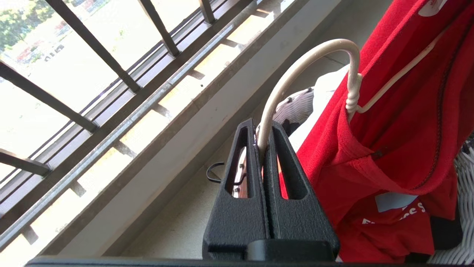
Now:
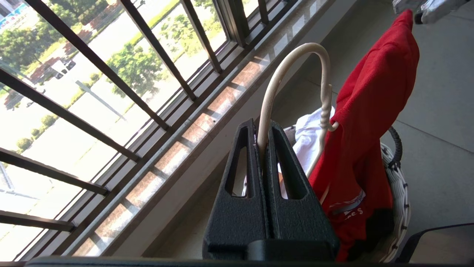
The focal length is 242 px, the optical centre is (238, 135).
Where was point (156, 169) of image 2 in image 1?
[122, 144]
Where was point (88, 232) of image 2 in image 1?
[22, 227]
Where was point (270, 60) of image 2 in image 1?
[275, 16]
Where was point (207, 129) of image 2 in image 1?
[192, 95]
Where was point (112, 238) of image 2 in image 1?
[54, 234]
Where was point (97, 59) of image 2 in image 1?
out of view
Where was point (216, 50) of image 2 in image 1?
out of view
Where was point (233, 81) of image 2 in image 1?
[229, 37]
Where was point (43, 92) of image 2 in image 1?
out of view
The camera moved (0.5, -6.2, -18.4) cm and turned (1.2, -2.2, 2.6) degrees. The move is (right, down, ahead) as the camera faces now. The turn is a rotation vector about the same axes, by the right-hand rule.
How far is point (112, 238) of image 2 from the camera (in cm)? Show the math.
In image 1: (54, 234)
Lens distortion: small
With the camera's turn undone = (54, 234) rotated by (-1.2, 2.2, -2.6) degrees = (71, 245)
Disparity in x = 71 - 112 = -41 px
Pixels from centre = 71 - 238 = -167 px
Depth = (focal length × move right - pixels from centre × move ahead) / disparity = (242 × 0.5 - (-167) × (-18.4)) / (-41) = (121 - 3072.8) / (-41) = -2951.8 / (-41) = 72.0 cm
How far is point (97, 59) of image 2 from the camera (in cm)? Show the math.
In image 1: out of view, so can't triangulate
Estimated depth ≈ 54.0 cm
